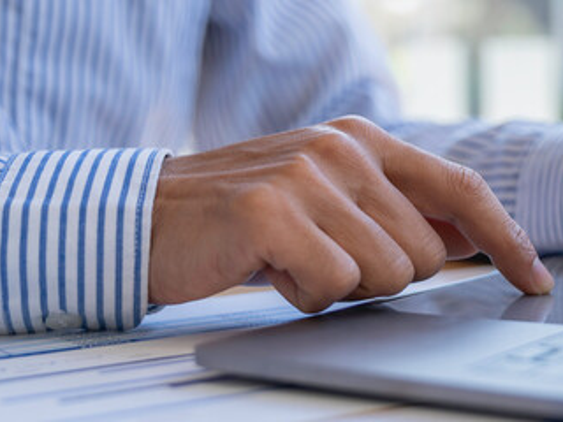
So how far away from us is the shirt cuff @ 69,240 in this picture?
The distance from the camera to the shirt cuff @ 69,240 is 27.4 inches.
